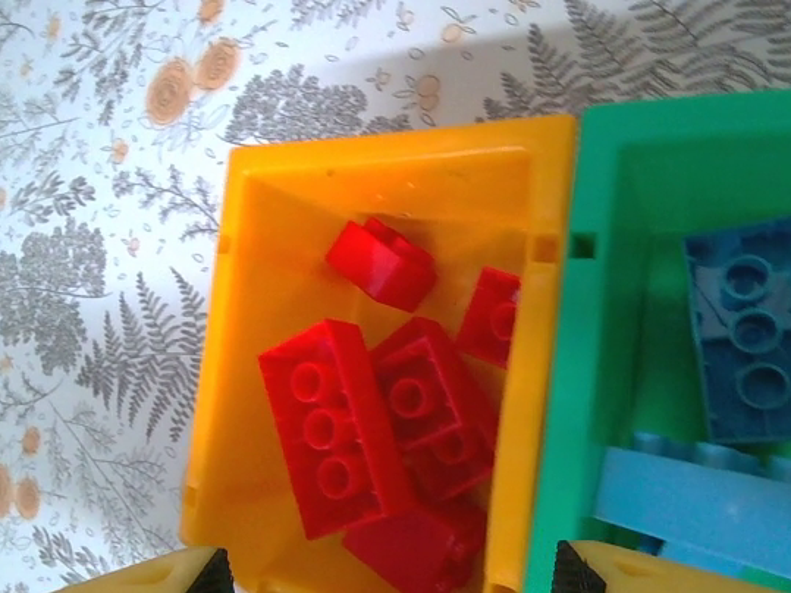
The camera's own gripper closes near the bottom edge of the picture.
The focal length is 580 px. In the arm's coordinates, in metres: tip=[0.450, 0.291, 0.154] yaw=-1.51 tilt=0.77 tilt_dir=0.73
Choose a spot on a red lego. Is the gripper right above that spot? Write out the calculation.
Red lego: at (350, 477)
Where the gripper would land: (510, 520)
Offset right in the picture: about -0.053 m
Offset up in the picture: about 0.009 m
Picture right, in the arm's axes = (cos(yaw), sin(yaw)) = (cos(-1.51), sin(-1.51)) = (0.061, -0.998)
Picture up, in the arm's axes = (-sin(yaw), cos(yaw)) = (0.998, 0.061)
Move = offset right * picture right + offset up * picture up = -0.053 * (0.061, -0.998) + 0.009 * (0.998, 0.061) = (0.006, 0.053) m
Goal = tip + move = (0.450, 0.291) + (0.006, 0.053) = (0.456, 0.344) m
Length of the move = sqrt(0.006^2 + 0.053^2) = 0.053 m
Lined up (within 0.02 m)? 0.053 >= 0.02, so no
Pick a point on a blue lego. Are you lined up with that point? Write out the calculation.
Blue lego: at (752, 279)
Where the gripper would land: (510, 520)
Offset right in the picture: about 0.059 m
Offset up in the picture: about 0.065 m
Picture right, in the arm's axes = (cos(yaw), sin(yaw)) = (cos(-1.51), sin(-1.51)) = (0.061, -0.998)
Picture up, in the arm's axes = (-sin(yaw), cos(yaw)) = (0.998, 0.061)
Move = offset right * picture right + offset up * picture up = 0.059 * (0.061, -0.998) + 0.065 * (0.998, 0.061) = (0.068, -0.055) m
Goal = tip + move = (0.450, 0.291) + (0.068, -0.055) = (0.518, 0.236) m
Length of the move = sqrt(0.068^2 + (-0.055)^2) = 0.087 m
Lined up (within 0.02 m)? 0.087 >= 0.02, so no
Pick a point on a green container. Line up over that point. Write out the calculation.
Green container: at (669, 169)
Where the gripper would land: (510, 520)
Offset right in the picture: about 0.042 m
Offset up in the picture: about 0.087 m
Picture right, in the arm's axes = (cos(yaw), sin(yaw)) = (cos(-1.51), sin(-1.51)) = (0.061, -0.998)
Picture up, in the arm's axes = (-sin(yaw), cos(yaw)) = (0.998, 0.061)
Move = offset right * picture right + offset up * picture up = 0.042 * (0.061, -0.998) + 0.087 * (0.998, 0.061) = (0.089, -0.037) m
Goal = tip + move = (0.450, 0.291) + (0.089, -0.037) = (0.539, 0.254) m
Length of the move = sqrt(0.089^2 + (-0.037)^2) = 0.096 m
Lined up before moving (within 0.02 m)? 0.096 >= 0.02, so no
